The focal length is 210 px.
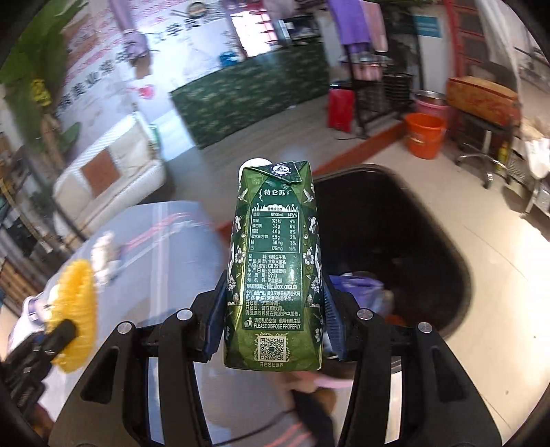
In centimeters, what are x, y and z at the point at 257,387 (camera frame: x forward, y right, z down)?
(12.9, -1.6, 12.8)

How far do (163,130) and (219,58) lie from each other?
1.125 meters

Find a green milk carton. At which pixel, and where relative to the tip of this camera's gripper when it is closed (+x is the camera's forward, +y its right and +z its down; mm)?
[275,261], offset (-34, -2, -19)

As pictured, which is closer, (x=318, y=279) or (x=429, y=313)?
(x=318, y=279)

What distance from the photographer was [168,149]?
2.281m

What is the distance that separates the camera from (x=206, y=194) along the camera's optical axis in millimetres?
1402

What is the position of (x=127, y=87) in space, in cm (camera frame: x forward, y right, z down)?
(159.4, -173.2, -157.1)

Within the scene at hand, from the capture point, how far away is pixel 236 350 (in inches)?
3.20

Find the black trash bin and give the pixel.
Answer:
(461, 261)

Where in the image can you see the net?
[76, 303]

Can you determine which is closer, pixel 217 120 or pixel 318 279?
pixel 318 279

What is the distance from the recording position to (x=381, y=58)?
1.013 m

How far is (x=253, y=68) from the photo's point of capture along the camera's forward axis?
1.839 meters

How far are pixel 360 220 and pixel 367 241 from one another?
2.56 inches

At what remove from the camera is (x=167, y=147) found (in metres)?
2.262

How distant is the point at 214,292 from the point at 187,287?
139mm

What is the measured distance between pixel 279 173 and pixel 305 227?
3.7cm

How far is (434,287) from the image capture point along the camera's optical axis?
230mm

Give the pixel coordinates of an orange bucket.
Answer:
(425,134)

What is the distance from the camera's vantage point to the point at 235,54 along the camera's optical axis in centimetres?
189.3

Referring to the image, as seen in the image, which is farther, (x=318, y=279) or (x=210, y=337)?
(x=318, y=279)
